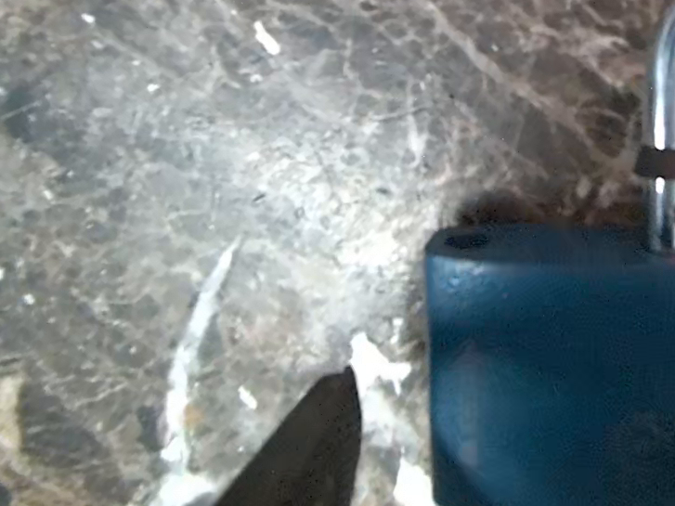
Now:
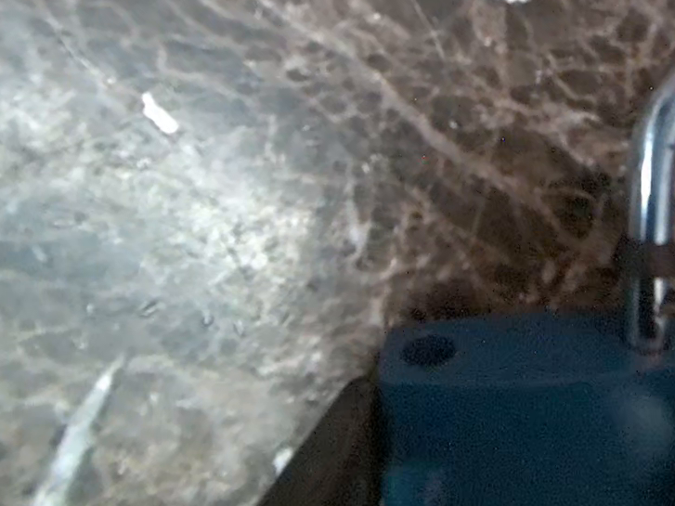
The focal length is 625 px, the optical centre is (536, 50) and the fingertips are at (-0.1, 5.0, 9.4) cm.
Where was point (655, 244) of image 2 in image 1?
[671, 151]
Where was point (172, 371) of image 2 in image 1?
[274, 254]
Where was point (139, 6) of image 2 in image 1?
out of view
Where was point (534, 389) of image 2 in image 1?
[550, 267]
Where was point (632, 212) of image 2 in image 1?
[650, 122]
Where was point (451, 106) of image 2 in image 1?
[493, 31]
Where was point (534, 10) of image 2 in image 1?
out of view
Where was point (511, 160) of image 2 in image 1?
[545, 81]
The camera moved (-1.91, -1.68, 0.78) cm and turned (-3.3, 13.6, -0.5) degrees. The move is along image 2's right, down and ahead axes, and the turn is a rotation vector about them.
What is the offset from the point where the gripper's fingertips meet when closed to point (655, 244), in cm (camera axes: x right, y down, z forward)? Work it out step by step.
Same point in image 1: (671, 151)
Lens distortion: small
Corrected for the turn = (671, 151) rotated by (3.3, -13.6, 0.5) degrees = (519, 113)
Disparity in x = 519 − 655 = -136 px
Pixels from centre = 519 − 536 = -17 px
Depth = (focal length × move right − pixels from centre × move ahead) ÷ disparity = (625 × (-1.91) − (-17) × 0.78) ÷ (-136) = (-1193.75 − (-13.26)) ÷ (-136) = -1180.49 ÷ (-136) = 8.7 cm
Right of the camera ≈ 1.7 cm
Down from the camera ≈ 2.5 cm
From the fingertips = (right, down, depth) − fingertips = (1.7, 2.5, 8.7) − (-0.1, 5.0, 9.4) = (1.8, -2.5, -0.7) cm
Would closing now pinch that exact spot? no
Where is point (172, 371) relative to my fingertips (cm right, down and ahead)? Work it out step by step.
Same point in image 1: (274, 254)
Lens distortion: small
Corrected for the turn = (274, 254) rotated by (3.3, -13.6, 0.5) degrees = (81, 238)
Disparity in y = 238 − 371 = -133 px
Pixels from centre = 238 − 50 = 188 px
Depth = (focal length × move down − pixels from centre × move ahead) ÷ disparity = (625 × (-1.68) − 188 × 0.78) ÷ (-133) = (-1050 − 146.64) ÷ (-133) = -1196.64 ÷ (-133) = 9.0 cm
Right of the camera ≈ -5.3 cm
Down from the camera ≈ 4.3 cm
From the fingertips = (right, down, depth) − fingertips = (-5.3, 4.3, 9.0) − (-0.1, 5.0, 9.4) = (-5.2, -0.7, -0.4) cm
Would closing now pinch that exact spot? no
